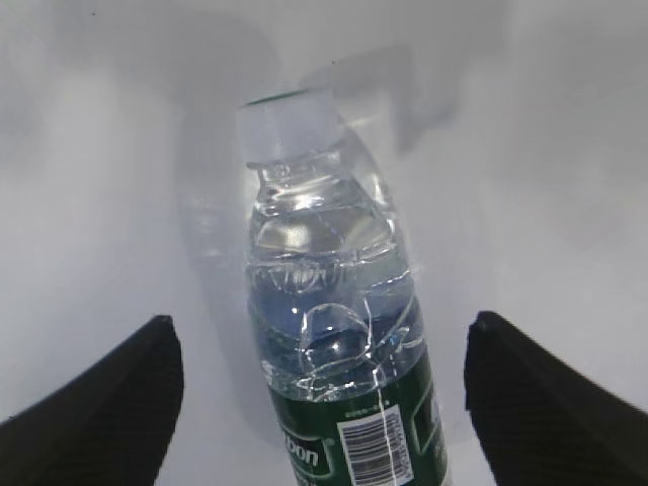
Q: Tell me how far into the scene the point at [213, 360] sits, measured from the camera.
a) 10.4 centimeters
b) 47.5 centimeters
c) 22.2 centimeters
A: c
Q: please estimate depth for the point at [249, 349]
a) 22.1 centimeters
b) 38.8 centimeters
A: a
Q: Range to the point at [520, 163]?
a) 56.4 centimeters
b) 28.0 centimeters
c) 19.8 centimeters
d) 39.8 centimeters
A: c
